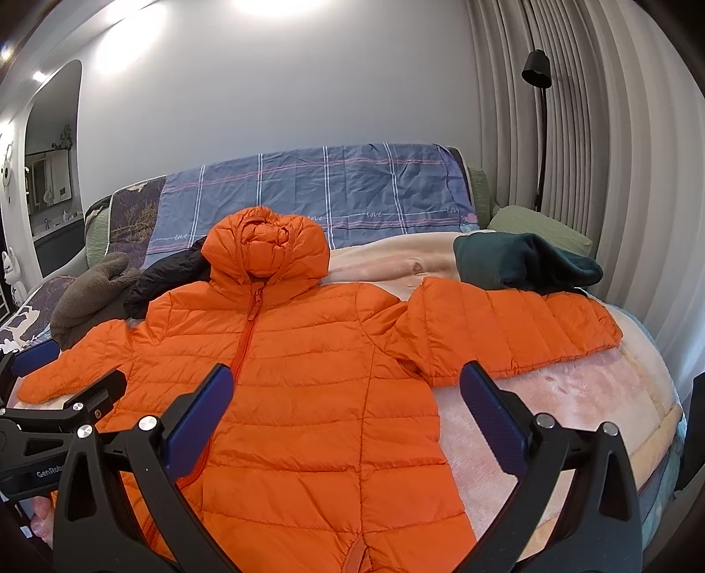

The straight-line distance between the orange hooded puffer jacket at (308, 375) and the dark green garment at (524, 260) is 36 cm.
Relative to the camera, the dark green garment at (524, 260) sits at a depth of 35 cm.
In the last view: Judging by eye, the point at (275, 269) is 44 cm from the camera.
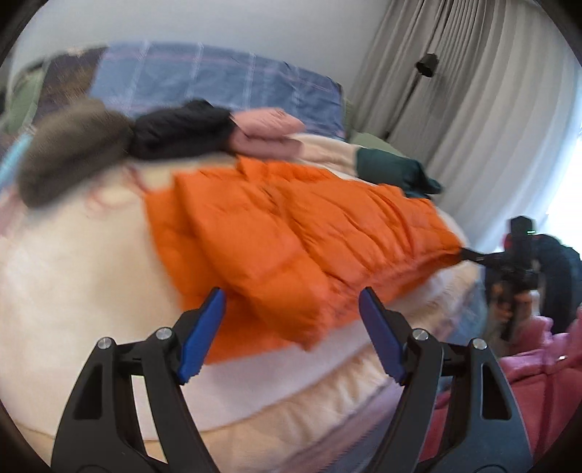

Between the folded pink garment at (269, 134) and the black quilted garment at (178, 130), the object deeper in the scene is the folded pink garment.
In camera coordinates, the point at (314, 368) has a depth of 17 cm.
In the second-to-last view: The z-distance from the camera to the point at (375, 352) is 31 cm.
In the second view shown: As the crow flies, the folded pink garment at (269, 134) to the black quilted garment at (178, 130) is 22 cm.
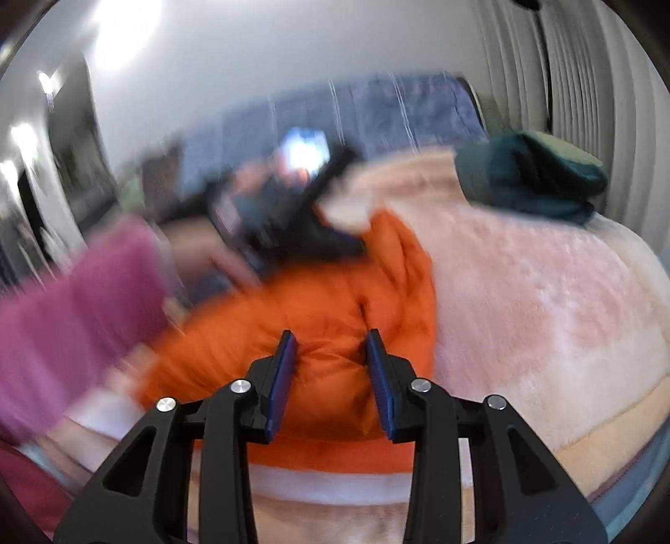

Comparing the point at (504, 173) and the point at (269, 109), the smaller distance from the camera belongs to the point at (504, 173).
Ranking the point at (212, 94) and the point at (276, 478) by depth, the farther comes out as the point at (212, 94).
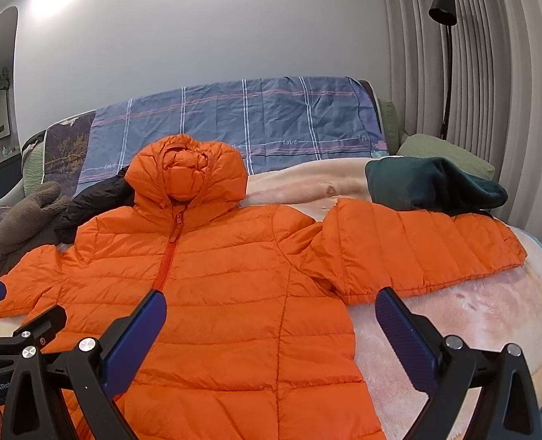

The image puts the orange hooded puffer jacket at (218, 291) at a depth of 28 cm.
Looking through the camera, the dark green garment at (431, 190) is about 34 cm away.
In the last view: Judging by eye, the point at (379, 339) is 21 cm from the camera.
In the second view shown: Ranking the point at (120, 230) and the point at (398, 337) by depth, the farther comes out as the point at (120, 230).
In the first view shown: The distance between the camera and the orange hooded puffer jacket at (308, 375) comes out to 29 cm.
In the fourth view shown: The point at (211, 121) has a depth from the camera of 109 cm.
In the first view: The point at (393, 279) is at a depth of 68 cm.
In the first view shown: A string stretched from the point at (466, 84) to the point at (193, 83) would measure 163 cm.
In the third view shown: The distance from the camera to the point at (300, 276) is 17 cm.
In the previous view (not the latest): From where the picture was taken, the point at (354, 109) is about 100 cm away.
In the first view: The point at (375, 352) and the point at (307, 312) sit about 14 cm from each other.
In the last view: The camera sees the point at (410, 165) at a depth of 38 cm.
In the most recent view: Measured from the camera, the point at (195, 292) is 28 cm away.
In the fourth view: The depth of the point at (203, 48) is 110 cm.
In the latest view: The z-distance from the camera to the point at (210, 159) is 43 cm.
